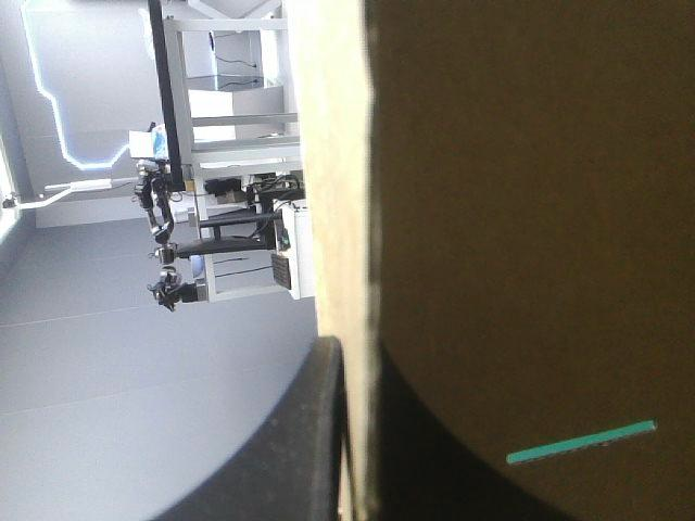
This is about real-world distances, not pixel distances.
**How long would a straight line from the spot at pixel (247, 457) to the spot at pixel (264, 147) be? Round it.**
284 centimetres

**Does the spot at pixel (247, 457) fall at a range of less than 5 centimetres from the camera?**
nope

**If you measured from the camera, how much farther would the spot at pixel (125, 206) be than the spot at pixel (240, 427)? Round it.**
184 centimetres

**How far into the scene is the spot at pixel (108, 109), counting from the camera? Round it.**
406 centimetres

**I'd like the distance from the camera to the spot at pixel (198, 48). Round it.**
515 centimetres

**which is deeper the spot at pixel (264, 147) or the spot at pixel (76, 446)**
the spot at pixel (264, 147)

**Between the spot at pixel (198, 48) and the spot at pixel (125, 206), how far is it? Round it.**
179 centimetres

